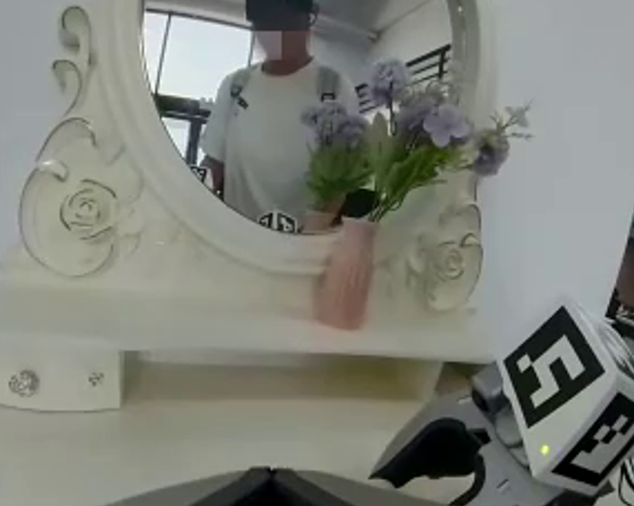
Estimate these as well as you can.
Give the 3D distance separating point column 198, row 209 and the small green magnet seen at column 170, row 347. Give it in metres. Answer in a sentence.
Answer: I can't answer that: there isn't a small green magnet in the photo.
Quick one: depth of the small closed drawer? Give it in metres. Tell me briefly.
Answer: Looks like 0.22 m.
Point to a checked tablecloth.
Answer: I don't see a checked tablecloth.
